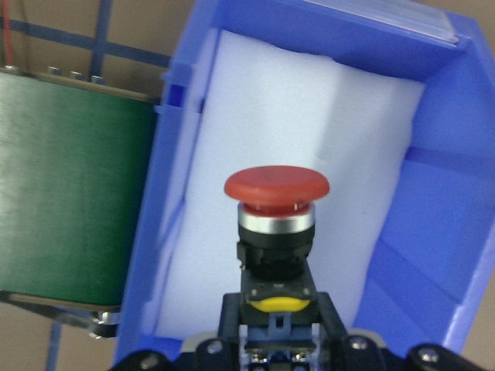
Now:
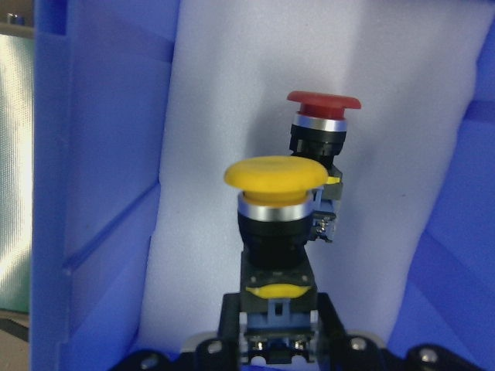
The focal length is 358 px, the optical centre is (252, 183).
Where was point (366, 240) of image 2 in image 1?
[338, 247]
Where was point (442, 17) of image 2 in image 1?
[390, 90]
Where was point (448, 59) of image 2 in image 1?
[393, 119]
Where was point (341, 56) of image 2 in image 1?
[322, 113]
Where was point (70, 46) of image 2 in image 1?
[182, 113]
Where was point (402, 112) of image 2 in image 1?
[363, 153]
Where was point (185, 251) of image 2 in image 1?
[200, 255]
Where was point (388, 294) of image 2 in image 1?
[353, 289]
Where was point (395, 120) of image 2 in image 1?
[358, 159]
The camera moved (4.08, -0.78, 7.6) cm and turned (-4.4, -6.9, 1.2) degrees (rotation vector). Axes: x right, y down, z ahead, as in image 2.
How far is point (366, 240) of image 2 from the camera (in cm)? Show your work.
Same point in image 1: (338, 247)
Lens distortion: small
With the camera's turn undone = (338, 247) rotated by (4.4, 6.9, -1.2) degrees = (385, 218)
Parallax in y = 218 - 240 = -22 px
Pixels from centre = 218 - 183 = 35 px
Depth = (focal length × move down - pixels from centre × move ahead) / parallax = (358 × (-0.78) - 35 × 7.6) / (-22) = (-279.24 - 266) / (-22) = -545.24 / (-22) = 24.8 cm
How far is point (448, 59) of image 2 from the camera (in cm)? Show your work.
Same point in image 1: (393, 119)
Lens distortion: small
With the camera's turn undone = (393, 119) rotated by (4.4, 6.9, -1.2) degrees = (447, 82)
Parallax in y = 82 - 59 = 23 px
Pixels from centre = 82 - 183 = -101 px
Depth = (focal length × move down - pixels from centre × move ahead) / parallax = (358 × (-0.78) - (-101) × 7.6) / 23 = (-279.24 - (-767.6)) / 23 = 488.36 / 23 = 21.2 cm
